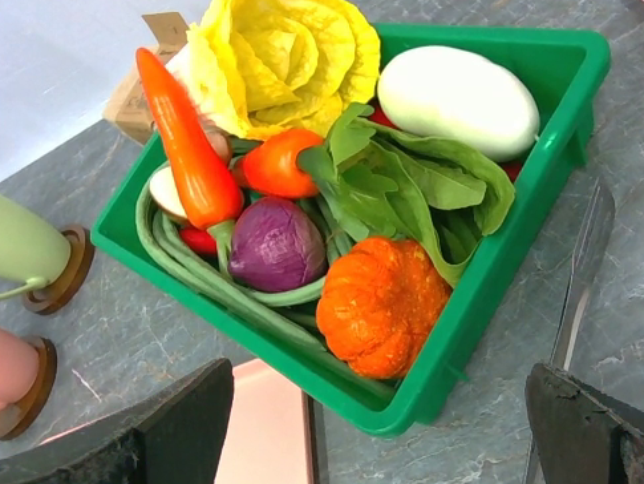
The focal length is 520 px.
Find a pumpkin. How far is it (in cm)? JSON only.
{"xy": [384, 295], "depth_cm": 26.7}
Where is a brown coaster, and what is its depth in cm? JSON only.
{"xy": [48, 299], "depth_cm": 55.7}
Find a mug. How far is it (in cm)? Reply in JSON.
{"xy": [9, 243], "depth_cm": 51.4}
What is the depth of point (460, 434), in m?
0.30
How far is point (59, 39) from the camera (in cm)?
62.9
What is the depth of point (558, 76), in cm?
30.6
